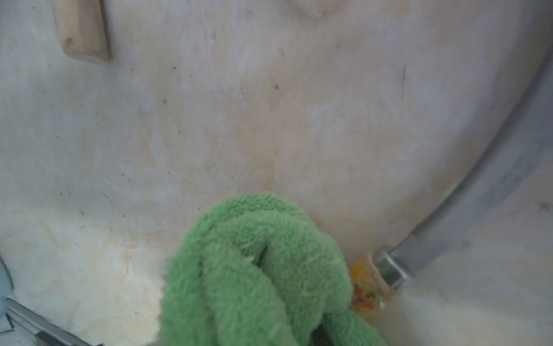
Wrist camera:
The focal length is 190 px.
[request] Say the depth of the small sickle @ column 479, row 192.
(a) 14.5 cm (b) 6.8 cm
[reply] b
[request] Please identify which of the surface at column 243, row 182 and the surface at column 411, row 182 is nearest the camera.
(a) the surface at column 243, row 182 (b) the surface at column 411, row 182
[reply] b
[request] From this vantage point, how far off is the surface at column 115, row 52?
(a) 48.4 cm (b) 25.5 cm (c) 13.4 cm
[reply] c
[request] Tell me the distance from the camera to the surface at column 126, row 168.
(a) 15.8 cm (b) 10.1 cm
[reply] a
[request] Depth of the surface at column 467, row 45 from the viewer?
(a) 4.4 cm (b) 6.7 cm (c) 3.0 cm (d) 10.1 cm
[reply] b
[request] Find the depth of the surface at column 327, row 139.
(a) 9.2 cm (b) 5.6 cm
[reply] a
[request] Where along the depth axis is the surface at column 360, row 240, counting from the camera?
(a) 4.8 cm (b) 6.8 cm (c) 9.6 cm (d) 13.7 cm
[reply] c
